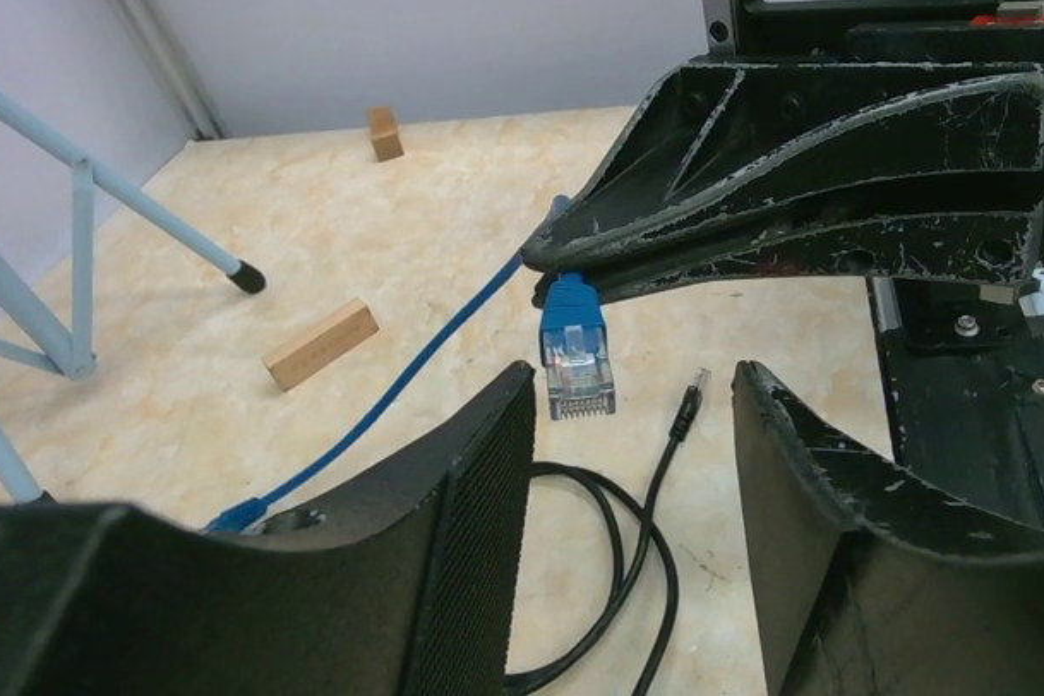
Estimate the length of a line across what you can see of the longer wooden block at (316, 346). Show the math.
Actual size ~ 7.4 cm
Opposite edges: (273, 375), (371, 312)
Size in the image = sqrt((371 - 273)**2 + (375 - 312)**2) = 117 px
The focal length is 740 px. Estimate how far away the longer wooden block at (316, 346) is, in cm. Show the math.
Depth = focal length * actual size / size in the image = 740 * 7.4 / 117 = 46.8 cm
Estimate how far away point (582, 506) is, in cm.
39.3
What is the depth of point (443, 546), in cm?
7.7
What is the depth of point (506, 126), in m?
0.74
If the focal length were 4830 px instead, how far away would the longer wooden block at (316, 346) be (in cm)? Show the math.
Depth = focal length * actual size / size in the image = 4830 * 7.4 / 117 = 305.5 cm
